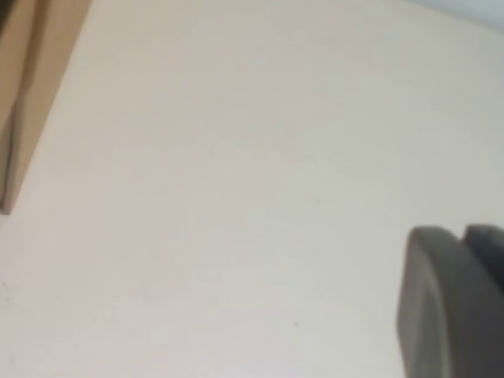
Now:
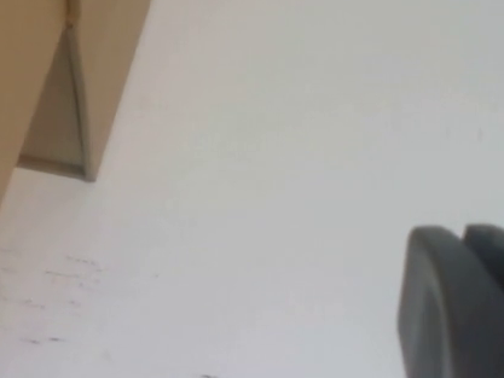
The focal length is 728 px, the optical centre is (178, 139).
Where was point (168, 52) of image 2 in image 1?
[80, 109]
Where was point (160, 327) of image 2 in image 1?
[58, 340]
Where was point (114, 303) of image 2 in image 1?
[21, 318]
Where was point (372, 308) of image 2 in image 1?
[230, 332]
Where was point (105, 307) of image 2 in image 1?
[13, 321]
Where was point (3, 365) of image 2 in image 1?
out of view
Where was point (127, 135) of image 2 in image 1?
[41, 177]
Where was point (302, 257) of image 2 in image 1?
[179, 288]
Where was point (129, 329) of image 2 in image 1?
[33, 340]
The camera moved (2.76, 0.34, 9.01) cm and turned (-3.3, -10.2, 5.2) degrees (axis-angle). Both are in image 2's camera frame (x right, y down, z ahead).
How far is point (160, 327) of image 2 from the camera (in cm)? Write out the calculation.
In image 1: (58, 340)
Lens distortion: small
With the camera's turn undone = (58, 340) rotated by (3.3, 10.2, -5.2) degrees = (206, 297)
Disparity in x = 206 - 160 = 46 px
Pixels from centre = 206 - 178 = 28 px
Depth = (focal length * move right - pixels from centre * move ahead) / disparity = (728 * 2.76 - 28 * 9.01) / 46 = (2009.28 - 252.28) / 46 = 1757 / 46 = 38.2 cm
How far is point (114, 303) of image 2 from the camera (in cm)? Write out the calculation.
In image 1: (21, 318)
Lens distortion: small
With the camera's turn undone = (21, 318) rotated by (3.3, 10.2, -5.2) degrees = (168, 278)
Disparity in x = 168 - 114 = 54 px
Pixels from centre = 168 - 178 = -10 px
Depth = (focal length * move right - pixels from centre * move ahead) / disparity = (728 * 2.76 - (-10) * 9.01) / 54 = (2009.28 - (-90.1)) / 54 = 2099.38 / 54 = 38.9 cm
